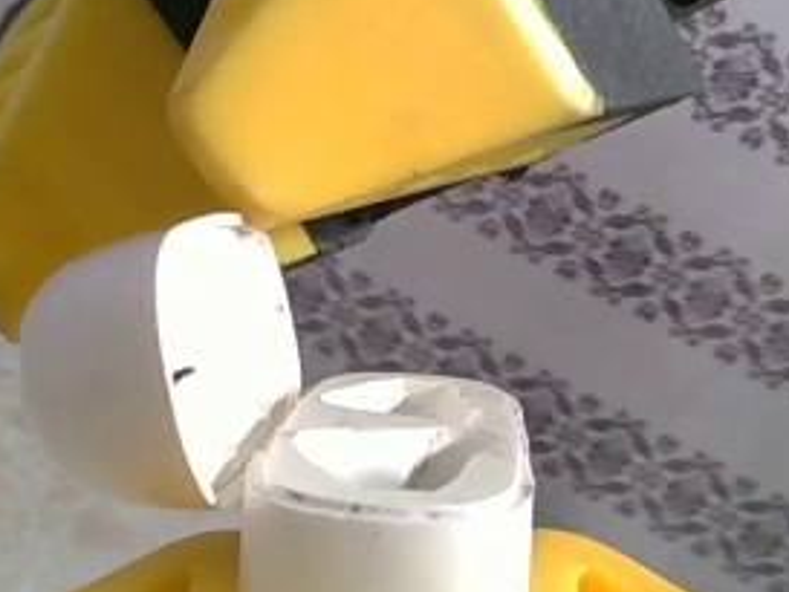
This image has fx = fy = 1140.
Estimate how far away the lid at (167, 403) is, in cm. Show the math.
Actual size ~ 2.3 cm
Edges: (134, 239), (188, 505)
Apparent size = sqrt((188 - 134)**2 + (505 - 239)**2) = 271 px
Depth = focal length * actual size / apparent size = 1140 * 2.3 / 271 = 9.7 cm
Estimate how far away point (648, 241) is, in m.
0.747
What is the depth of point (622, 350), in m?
0.768
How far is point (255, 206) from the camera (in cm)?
11.0
